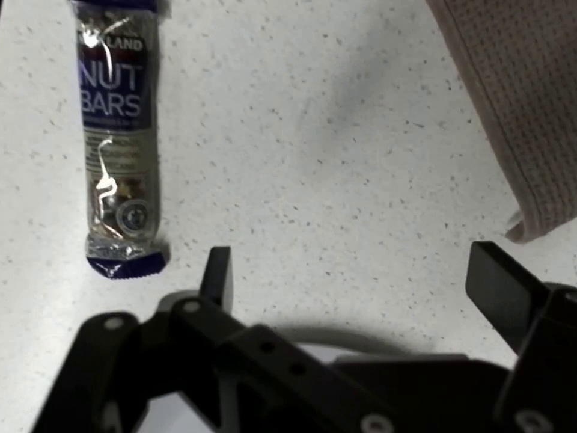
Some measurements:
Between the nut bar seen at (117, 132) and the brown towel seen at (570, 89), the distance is 231 millimeters.
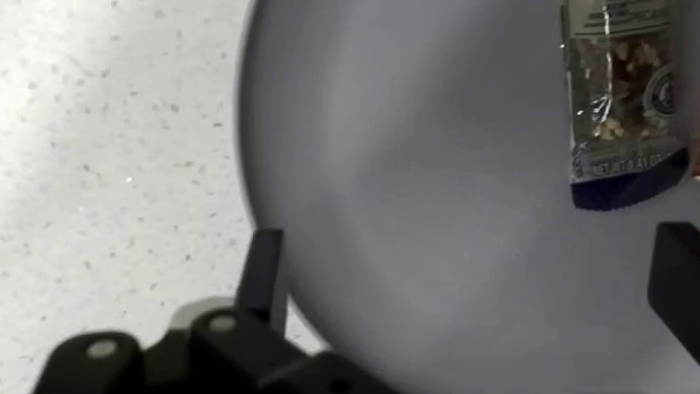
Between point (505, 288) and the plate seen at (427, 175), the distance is 59 millimeters.
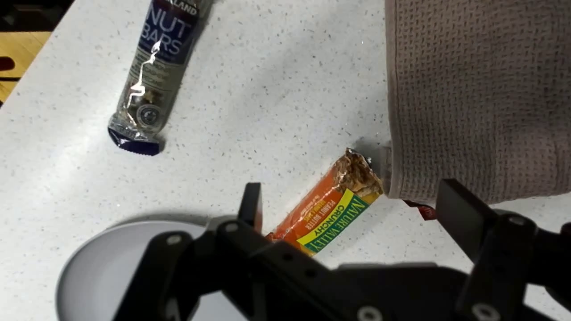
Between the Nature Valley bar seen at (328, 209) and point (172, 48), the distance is 174 millimeters.
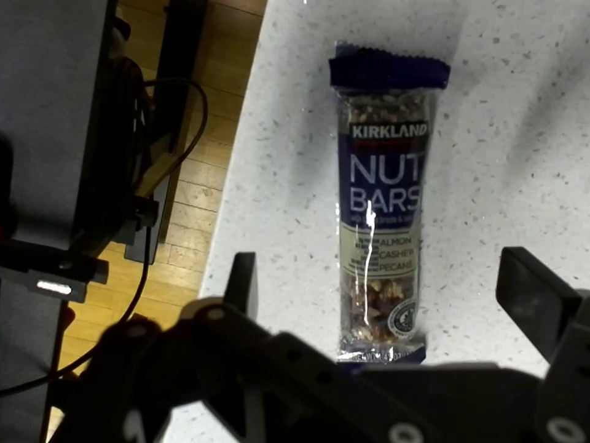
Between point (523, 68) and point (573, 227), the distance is 81 millimeters.
